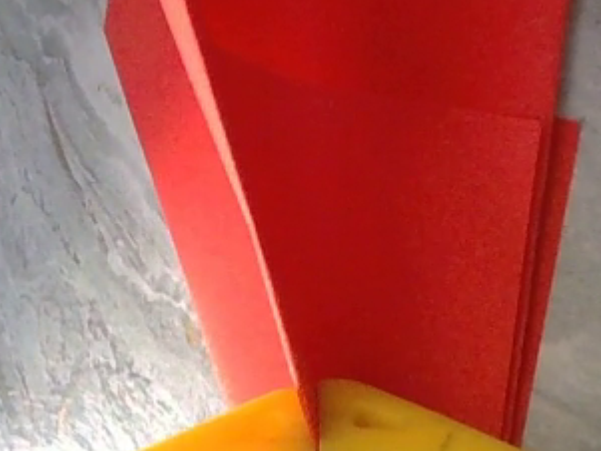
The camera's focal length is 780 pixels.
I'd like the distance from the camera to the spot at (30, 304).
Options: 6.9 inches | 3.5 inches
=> 6.9 inches
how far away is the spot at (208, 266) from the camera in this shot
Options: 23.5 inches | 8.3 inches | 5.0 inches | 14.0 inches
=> 5.0 inches
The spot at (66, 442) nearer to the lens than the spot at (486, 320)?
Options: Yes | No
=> No
